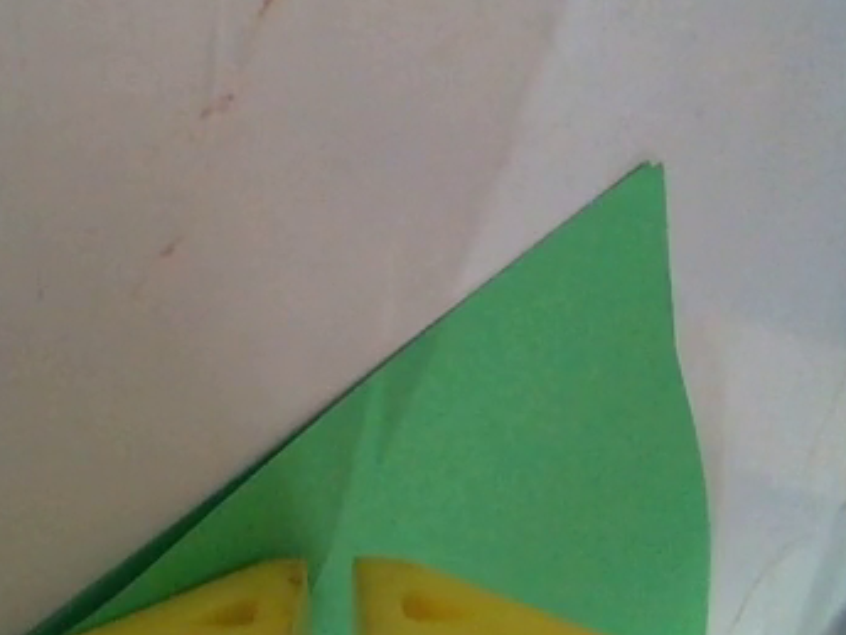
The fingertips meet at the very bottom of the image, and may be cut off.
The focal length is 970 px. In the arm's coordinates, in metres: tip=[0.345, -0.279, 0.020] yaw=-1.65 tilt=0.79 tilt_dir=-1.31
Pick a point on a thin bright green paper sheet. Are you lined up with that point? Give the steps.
Thin bright green paper sheet: pixel (517, 456)
Going straight down, the gripper lands at: (307, 597)
Error right in the image ≈ 0.034 m
Error up in the image ≈ 0.004 m
Image right, in the arm's axes = (cos(yaw), sin(yaw)) = (cos(-1.65), sin(-1.65)) = (-0.079, -0.997)
Image up, in the arm's axes = (-sin(yaw), cos(yaw)) = (0.997, -0.079)
Move = error right · image right + error up · image up = 0.034 · (-0.079, -0.997) + 0.004 · (0.997, -0.079) = (0.001, -0.034) m
Goal = tip + move = (0.345, -0.279) + (0.001, -0.034) = (0.346, -0.313) m
Distance to move = √(0.001² + (-0.034)²) = 0.034 m
Lined up (within 0.02 m)? 0.034 ≥ 0.02, so no
